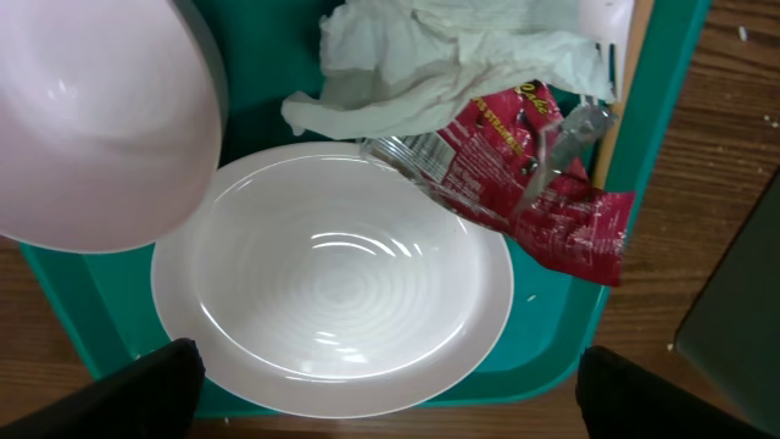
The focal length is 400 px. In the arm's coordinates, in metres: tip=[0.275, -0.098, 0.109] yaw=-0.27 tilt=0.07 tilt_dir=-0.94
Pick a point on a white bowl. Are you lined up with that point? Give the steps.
White bowl: at (112, 120)
Spot straight below the gripper: (377, 181)
Offset right in the picture ≈ -0.116 m
Offset up in the picture ≈ 0.029 m
Picture right, in the arm's axes = (cos(yaw), sin(yaw)) = (cos(-0.27), sin(-0.27)) = (0.964, -0.267)
Picture up, in the arm's axes = (-sin(yaw), cos(yaw)) = (0.267, 0.964)
Move = offset right × picture right + offset up × picture up = -0.116 × (0.964, -0.267) + 0.029 × (0.267, 0.964) = (-0.104, 0.059) m
Goal = tip + move = (0.275, -0.098) + (-0.104, 0.059) = (0.171, -0.039) m
Distance to move = √((-0.104)² + 0.059²) = 0.120 m
Lined up (within 0.02 m)? 0.120 ≥ 0.02, so no
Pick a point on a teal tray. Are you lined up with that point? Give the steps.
Teal tray: at (266, 31)
Spot straight below the gripper: (377, 181)
Offset right in the picture ≈ -0.045 m
Offset up in the picture ≈ 0.065 m
Picture right, in the arm's axes = (cos(yaw), sin(yaw)) = (cos(-0.27), sin(-0.27)) = (0.964, -0.267)
Picture up, in the arm's axes = (-sin(yaw), cos(yaw)) = (0.267, 0.964)
Move = offset right × picture right + offset up × picture up = -0.045 × (0.964, -0.267) + 0.065 × (0.267, 0.964) = (-0.026, 0.075) m
Goal = tip + move = (0.275, -0.098) + (-0.026, 0.075) = (0.249, -0.023) m
Distance to move = √((-0.026)² + 0.075²) = 0.079 m
Lined up (within 0.02 m)? 0.079 ≥ 0.02, so no
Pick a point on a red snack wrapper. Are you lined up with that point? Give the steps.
Red snack wrapper: at (475, 159)
Spot straight below the gripper: (377, 181)
Offset right in the picture ≈ 0.042 m
Offset up in the picture ≈ 0.016 m
Picture right, in the arm's axes = (cos(yaw), sin(yaw)) = (cos(-0.27), sin(-0.27)) = (0.964, -0.267)
Picture up, in the arm's axes = (-sin(yaw), cos(yaw)) = (0.267, 0.964)
Move = offset right × picture right + offset up × picture up = 0.042 × (0.964, -0.267) + 0.016 × (0.267, 0.964) = (0.045, 0.004) m
Goal = tip + move = (0.275, -0.098) + (0.045, 0.004) = (0.320, -0.094) m
Distance to move = √(0.045² + 0.004²) = 0.045 m
Lined up (within 0.02 m)? 0.045 ≥ 0.02, so no
